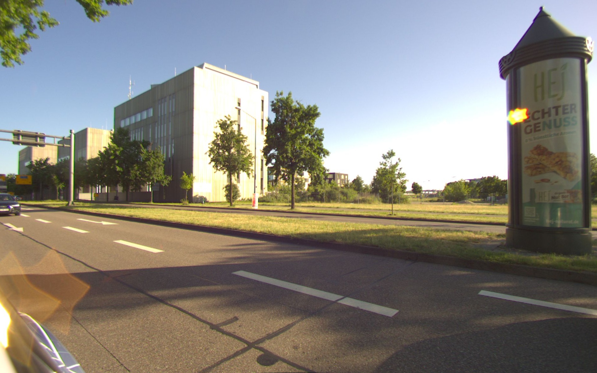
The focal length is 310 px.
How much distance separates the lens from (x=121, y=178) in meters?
52.4

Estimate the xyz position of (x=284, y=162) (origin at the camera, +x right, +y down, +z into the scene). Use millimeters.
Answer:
(-788, -1958, 26933)

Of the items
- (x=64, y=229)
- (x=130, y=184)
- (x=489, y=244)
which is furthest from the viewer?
(x=130, y=184)

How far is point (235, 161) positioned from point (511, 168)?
2910 cm

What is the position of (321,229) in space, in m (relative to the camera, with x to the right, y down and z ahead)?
(0.90, 1.41, 10.18)

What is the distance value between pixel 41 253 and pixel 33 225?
365 inches

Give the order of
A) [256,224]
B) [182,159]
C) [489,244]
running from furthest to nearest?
[182,159], [256,224], [489,244]

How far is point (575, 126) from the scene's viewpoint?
626cm

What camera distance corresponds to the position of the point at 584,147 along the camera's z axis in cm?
629

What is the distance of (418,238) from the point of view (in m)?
8.01

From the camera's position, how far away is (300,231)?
9581mm

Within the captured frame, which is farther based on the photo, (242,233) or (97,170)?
(97,170)

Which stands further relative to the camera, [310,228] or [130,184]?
[130,184]

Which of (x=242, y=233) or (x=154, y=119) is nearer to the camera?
(x=242, y=233)

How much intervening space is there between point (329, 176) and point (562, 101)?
75.2ft

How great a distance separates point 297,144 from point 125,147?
129 feet

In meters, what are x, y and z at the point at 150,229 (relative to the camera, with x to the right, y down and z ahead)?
(-5.90, 1.75, 12.80)

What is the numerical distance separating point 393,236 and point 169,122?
59.9 metres

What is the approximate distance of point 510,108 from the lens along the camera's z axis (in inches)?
280

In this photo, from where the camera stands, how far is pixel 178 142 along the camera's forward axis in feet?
190

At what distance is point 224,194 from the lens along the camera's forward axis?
193 feet

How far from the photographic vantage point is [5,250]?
27.5 ft

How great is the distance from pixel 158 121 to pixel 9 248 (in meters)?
59.9
